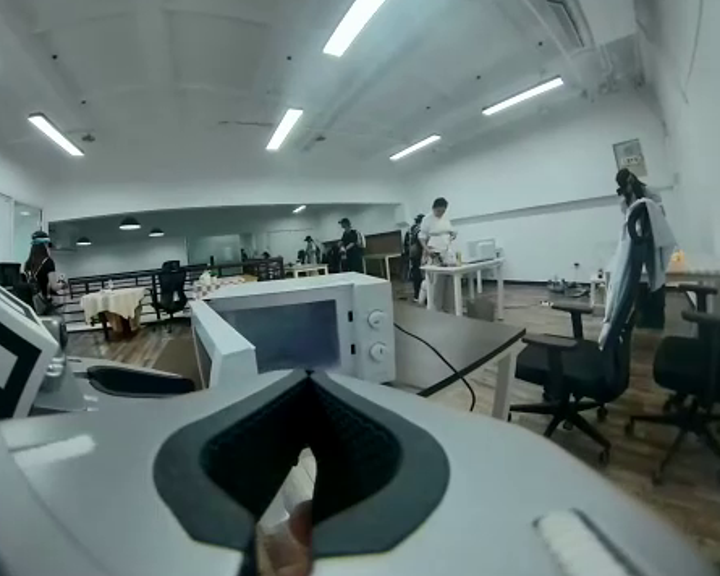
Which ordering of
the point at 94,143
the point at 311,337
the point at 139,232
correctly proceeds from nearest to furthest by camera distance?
the point at 311,337 → the point at 94,143 → the point at 139,232

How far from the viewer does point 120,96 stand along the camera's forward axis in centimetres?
181.7

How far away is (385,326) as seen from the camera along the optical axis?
57.3 centimetres

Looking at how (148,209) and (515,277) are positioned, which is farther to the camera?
(515,277)

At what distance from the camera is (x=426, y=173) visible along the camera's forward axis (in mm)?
5710

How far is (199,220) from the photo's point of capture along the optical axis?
14.998 ft

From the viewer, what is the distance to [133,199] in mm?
3095

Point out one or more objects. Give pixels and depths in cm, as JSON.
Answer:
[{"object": "microwave", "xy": [313, 327], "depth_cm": 58.3}]

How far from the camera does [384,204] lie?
20.138 ft

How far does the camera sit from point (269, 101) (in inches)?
121.93

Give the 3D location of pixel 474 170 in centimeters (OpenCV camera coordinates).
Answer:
(253.9, -241.5, 478.6)

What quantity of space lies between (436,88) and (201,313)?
451.9 cm

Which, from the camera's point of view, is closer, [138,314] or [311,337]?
[311,337]

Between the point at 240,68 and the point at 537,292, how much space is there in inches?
231.58

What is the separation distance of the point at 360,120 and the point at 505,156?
2.949 meters

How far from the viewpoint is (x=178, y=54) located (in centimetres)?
165.3

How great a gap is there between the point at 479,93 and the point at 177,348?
197.85 inches

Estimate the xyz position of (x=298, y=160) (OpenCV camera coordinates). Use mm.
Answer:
(-1265, -2741, 4713)
